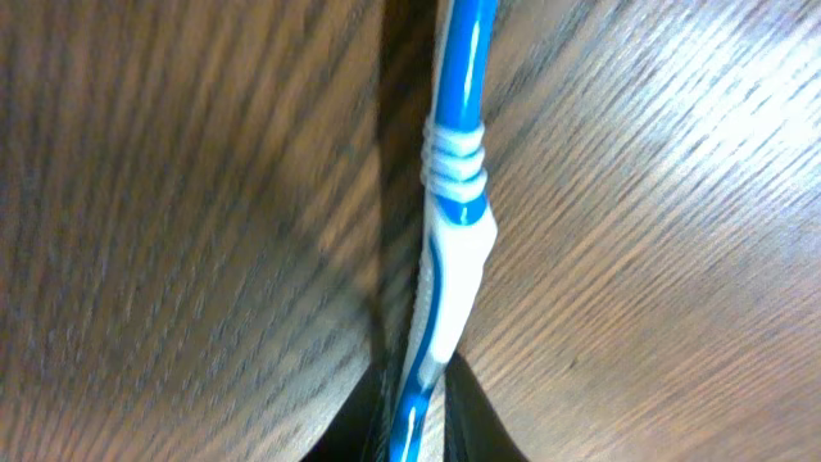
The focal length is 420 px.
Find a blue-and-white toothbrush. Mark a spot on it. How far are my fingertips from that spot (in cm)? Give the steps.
Where the fingertips would meet: at (405, 383), depth ≈ 9.5 cm
Blue-and-white toothbrush: at (459, 223), depth ≈ 6.7 cm
Forward = object depth − fingertip depth = 6.7 − 9.5 = -2.8 cm
Right of the fingertips ≈ 0.9 cm
Down from the fingertips ≈ -3.6 cm
Total distance = √(forward² + right² + down²) = √((-2.8)² + 0.9² + (-3.6)²) = 4.6 cm
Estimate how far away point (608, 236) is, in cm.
7.7
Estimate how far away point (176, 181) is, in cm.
6.9
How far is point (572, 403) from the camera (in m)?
0.10
